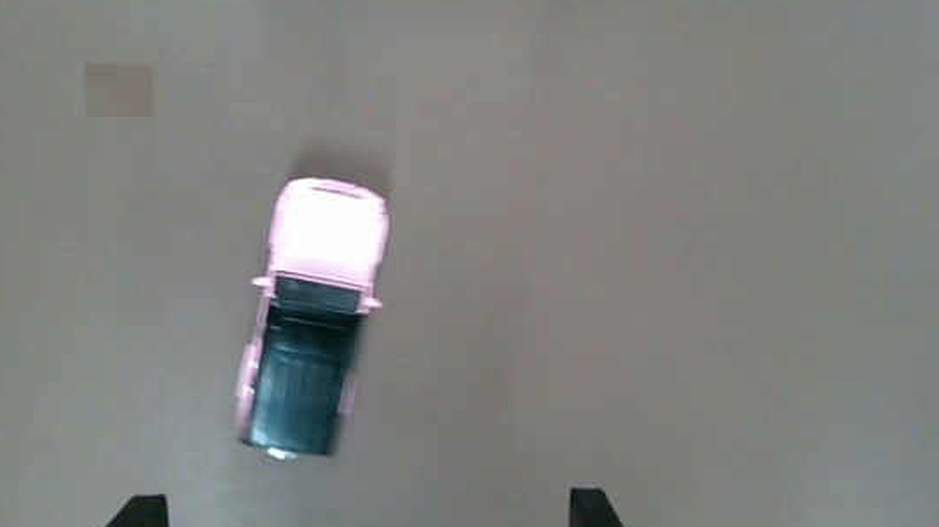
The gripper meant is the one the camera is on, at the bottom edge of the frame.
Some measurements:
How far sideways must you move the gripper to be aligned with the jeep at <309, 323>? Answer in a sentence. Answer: To be in line with the jeep at <309, 323>, the fingertips should slide 1.5 inches to the left.
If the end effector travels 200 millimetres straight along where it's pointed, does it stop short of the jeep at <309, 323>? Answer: No.
